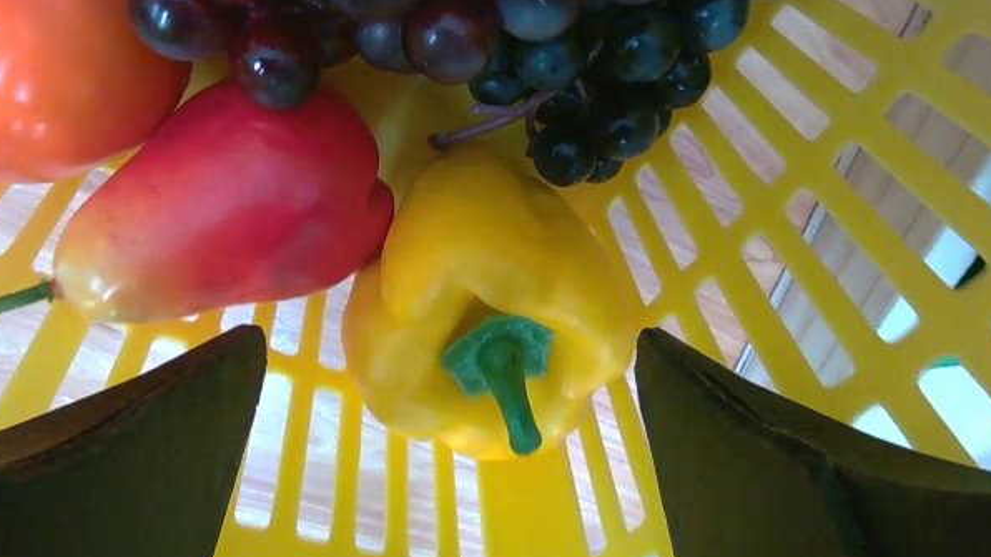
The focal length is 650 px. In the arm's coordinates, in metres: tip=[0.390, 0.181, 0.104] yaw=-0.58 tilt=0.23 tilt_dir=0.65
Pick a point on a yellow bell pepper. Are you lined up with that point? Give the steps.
Yellow bell pepper: pixel (484, 263)
Where the gripper would land: (447, 343)
Gap right in the image ~ 0.009 m
Gap up in the image ~ 0.024 m
Image right, in the arm's axes = (cos(yaw), sin(yaw)) = (cos(-0.58), sin(-0.58)) = (0.836, -0.548)
Image up, in the arm's axes = (-sin(yaw), cos(yaw)) = (0.548, 0.836)
Move = gap right * image right + gap up * image up = 0.009 * (0.836, -0.548) + 0.024 * (0.548, 0.836) = (0.021, 0.015) m
Goal = tip + move = (0.390, 0.181) + (0.021, 0.015) = (0.411, 0.196) m
Length of the move = sqrt(0.021**2 + 0.015**2) = 0.026 m
Lined up (within 0.02 m)? 0.026 >= 0.02, so no
